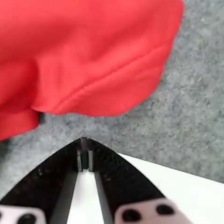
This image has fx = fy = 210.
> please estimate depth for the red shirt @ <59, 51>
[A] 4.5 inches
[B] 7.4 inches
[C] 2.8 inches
C
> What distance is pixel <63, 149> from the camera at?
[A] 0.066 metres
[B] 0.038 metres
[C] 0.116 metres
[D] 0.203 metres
C
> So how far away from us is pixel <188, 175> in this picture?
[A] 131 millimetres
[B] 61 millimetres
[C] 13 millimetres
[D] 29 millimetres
A
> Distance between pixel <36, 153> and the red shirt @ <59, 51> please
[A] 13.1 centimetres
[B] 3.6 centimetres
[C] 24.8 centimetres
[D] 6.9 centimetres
D
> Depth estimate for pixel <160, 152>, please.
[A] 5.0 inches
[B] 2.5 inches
A
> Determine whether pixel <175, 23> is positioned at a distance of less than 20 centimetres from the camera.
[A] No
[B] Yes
B
